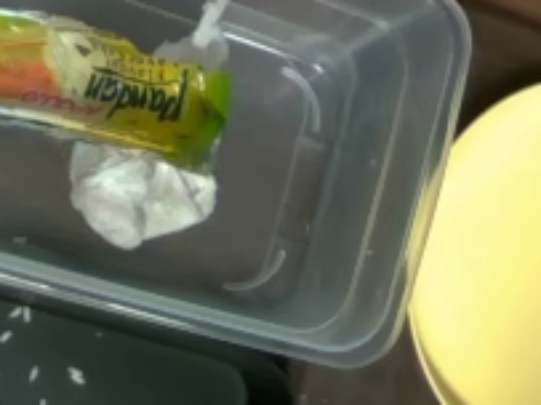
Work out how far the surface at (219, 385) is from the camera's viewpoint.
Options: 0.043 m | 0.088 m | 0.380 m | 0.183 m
0.380 m
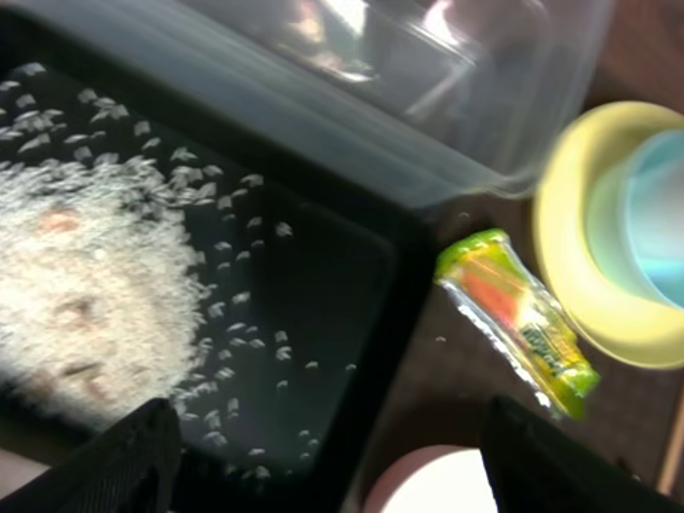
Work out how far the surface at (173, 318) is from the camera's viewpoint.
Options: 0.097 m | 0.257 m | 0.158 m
0.257 m
